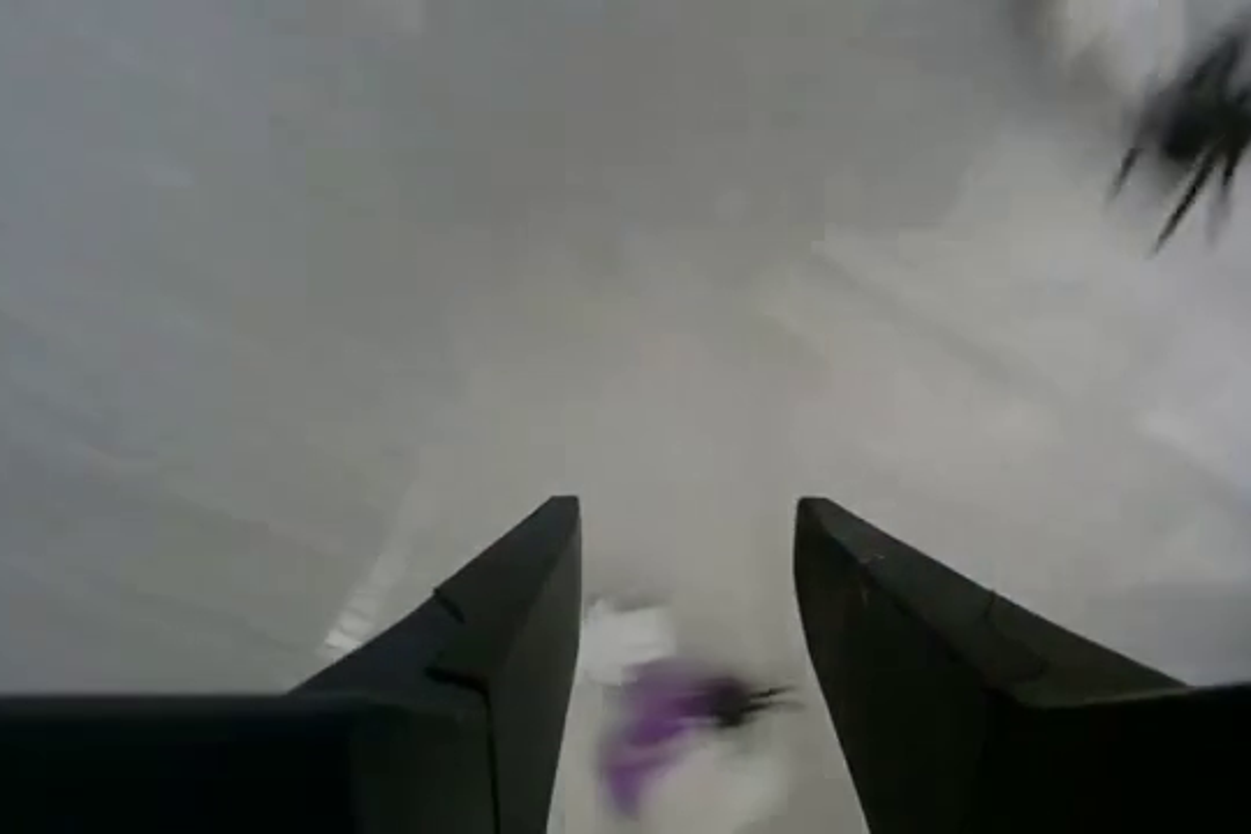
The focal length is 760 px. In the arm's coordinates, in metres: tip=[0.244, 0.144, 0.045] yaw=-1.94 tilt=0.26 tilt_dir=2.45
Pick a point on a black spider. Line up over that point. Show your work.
Black spider: pixel (1208, 105)
Going straight down, the gripper lands at: (712, 375)
Offset right in the picture ≈ 0.073 m
Offset up in the picture ≈ 0.052 m
Picture right, in the arm's axes = (cos(yaw), sin(yaw)) = (cos(-1.94), sin(-1.94)) = (-0.361, -0.933)
Picture up, in the arm's axes = (-sin(yaw), cos(yaw)) = (0.933, -0.361)
Move = offset right × picture right + offset up × picture up = 0.073 × (-0.361, -0.933) + 0.052 × (0.933, -0.361) = (0.022, -0.087) m
Goal = tip + move = (0.244, 0.144) + (0.022, -0.087) = (0.266, 0.057) m
Length of the move = √(0.022² + (-0.087)²) = 0.090 m
Lined up before the move (within 0.02 m)? 0.090 ≥ 0.02, so no
